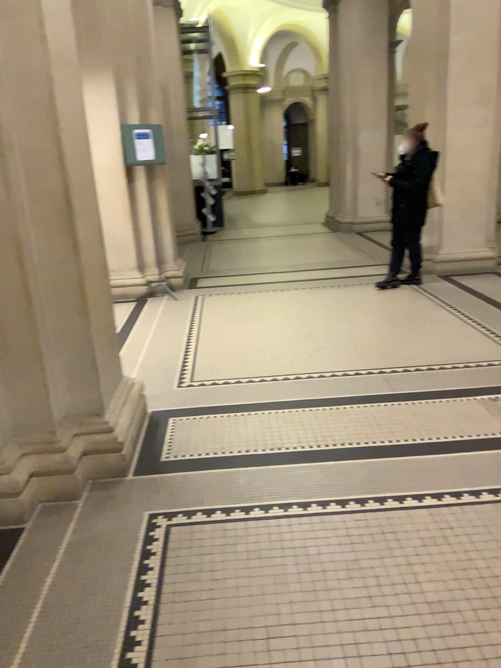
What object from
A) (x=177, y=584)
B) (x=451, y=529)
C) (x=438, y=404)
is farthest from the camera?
(x=438, y=404)

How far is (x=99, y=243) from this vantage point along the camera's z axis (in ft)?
8.61

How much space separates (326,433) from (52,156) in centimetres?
187

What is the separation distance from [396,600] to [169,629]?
29.0 inches

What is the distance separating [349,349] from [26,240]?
2512 mm

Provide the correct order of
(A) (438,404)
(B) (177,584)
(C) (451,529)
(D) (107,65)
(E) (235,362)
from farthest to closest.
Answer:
(E) (235,362)
(A) (438,404)
(D) (107,65)
(C) (451,529)
(B) (177,584)

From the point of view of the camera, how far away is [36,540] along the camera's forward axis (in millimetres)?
2193

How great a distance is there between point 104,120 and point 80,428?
1.55 m

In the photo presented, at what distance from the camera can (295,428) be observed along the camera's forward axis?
299 cm

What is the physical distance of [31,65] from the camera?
217 cm

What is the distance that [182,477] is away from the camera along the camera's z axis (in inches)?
101

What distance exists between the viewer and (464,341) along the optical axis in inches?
161

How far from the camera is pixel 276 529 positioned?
7.08 ft

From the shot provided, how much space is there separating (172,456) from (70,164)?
1452mm

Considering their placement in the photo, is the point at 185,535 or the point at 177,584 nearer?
the point at 177,584

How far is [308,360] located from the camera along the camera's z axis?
3.94m

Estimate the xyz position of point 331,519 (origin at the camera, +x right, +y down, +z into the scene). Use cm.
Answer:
(33, 77, 219)

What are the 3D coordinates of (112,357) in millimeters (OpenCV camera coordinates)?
(-664, 149, 2666)

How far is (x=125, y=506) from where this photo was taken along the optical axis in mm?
2375

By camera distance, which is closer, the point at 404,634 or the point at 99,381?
the point at 404,634

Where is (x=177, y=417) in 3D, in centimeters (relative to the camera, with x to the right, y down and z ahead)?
(-42, 53, 319)

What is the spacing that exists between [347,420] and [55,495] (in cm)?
154

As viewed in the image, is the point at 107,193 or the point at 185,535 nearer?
the point at 185,535
